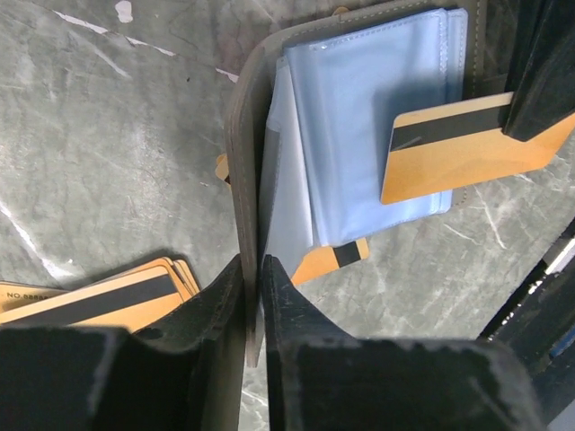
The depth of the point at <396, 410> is 3.0 cm.
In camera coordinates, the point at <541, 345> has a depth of 28.5 cm.
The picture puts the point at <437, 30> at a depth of 14.9 cm.
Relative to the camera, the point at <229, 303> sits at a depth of 9.3 cm.
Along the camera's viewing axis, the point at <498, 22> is 16.5 cm out.
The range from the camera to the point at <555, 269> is 25.0 cm.
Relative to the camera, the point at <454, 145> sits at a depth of 16.6 cm.
